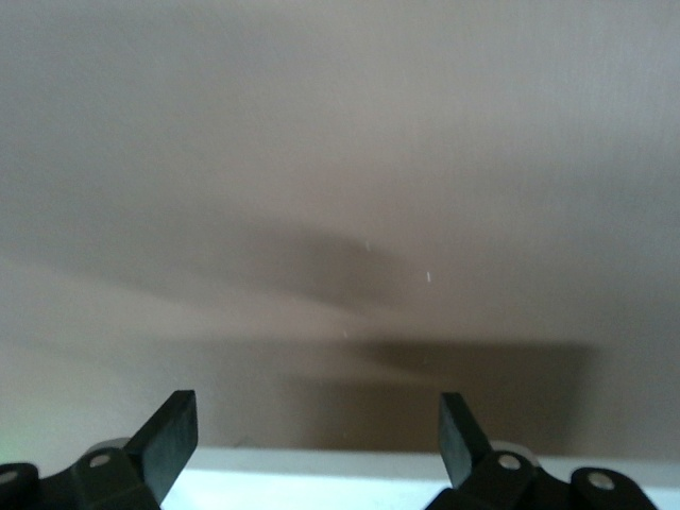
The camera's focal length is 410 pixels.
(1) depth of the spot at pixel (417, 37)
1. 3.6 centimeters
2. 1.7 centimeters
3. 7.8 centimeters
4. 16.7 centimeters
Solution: 4
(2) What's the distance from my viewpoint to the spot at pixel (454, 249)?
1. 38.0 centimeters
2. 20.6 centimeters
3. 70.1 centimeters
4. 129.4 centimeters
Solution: 2
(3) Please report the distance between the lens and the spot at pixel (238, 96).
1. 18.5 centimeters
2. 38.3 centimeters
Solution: 1
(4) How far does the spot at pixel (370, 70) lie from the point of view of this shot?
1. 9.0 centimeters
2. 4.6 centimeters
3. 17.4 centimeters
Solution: 3
